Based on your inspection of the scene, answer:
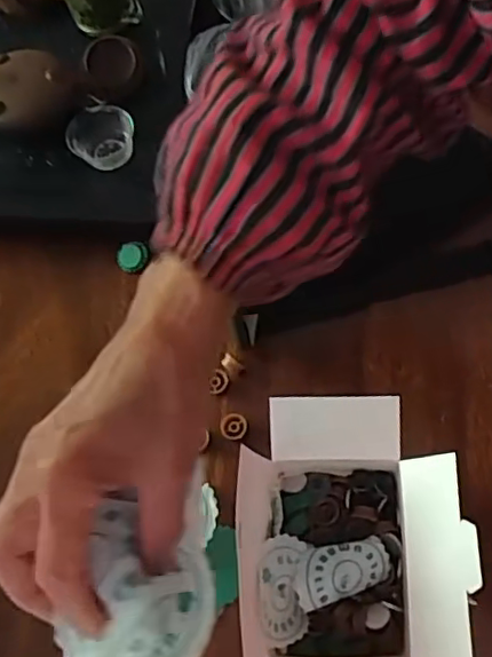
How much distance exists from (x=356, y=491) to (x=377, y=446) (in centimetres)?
5.6

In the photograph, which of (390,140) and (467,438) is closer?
(390,140)

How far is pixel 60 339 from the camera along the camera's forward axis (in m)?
0.589

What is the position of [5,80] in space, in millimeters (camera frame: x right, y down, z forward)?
(-213, -221, 595)

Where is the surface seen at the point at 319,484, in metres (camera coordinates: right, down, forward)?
(0.058, 0.120, 0.503)

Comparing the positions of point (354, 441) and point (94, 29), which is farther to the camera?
point (94, 29)

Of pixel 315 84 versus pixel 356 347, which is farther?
pixel 356 347

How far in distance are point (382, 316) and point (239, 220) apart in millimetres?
326

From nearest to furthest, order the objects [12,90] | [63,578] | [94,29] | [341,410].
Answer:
[63,578] → [341,410] → [12,90] → [94,29]

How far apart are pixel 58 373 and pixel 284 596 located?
0.273 metres

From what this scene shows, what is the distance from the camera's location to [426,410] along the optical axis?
54.0 cm

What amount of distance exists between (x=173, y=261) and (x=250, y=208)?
4.3 cm

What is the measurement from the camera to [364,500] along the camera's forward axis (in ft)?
1.621

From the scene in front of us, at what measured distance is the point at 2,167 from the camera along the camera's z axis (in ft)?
2.030

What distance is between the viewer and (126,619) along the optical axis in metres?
0.276

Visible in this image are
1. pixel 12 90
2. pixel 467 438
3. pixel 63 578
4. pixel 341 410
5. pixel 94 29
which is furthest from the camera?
pixel 94 29

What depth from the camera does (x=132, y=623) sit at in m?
0.275

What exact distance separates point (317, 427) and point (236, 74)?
0.835 ft

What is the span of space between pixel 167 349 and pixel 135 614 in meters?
0.108

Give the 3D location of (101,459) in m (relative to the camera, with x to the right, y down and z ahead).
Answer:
(-0.057, 0.052, 0.268)

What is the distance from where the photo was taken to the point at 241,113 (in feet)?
0.892

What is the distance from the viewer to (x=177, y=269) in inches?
11.33

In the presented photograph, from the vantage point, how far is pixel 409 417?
21.26 inches
